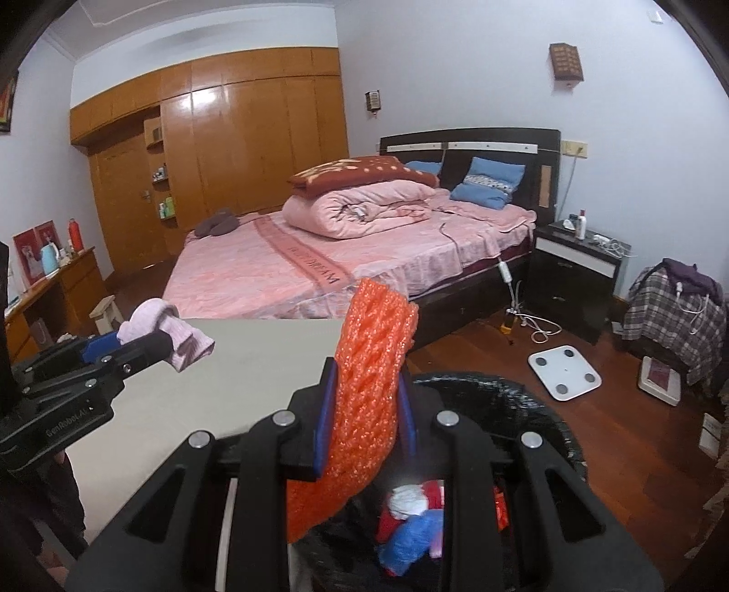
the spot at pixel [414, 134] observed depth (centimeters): 217
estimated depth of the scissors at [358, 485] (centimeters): Can't see any scissors
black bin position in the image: [537, 410]
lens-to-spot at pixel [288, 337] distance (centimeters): 54
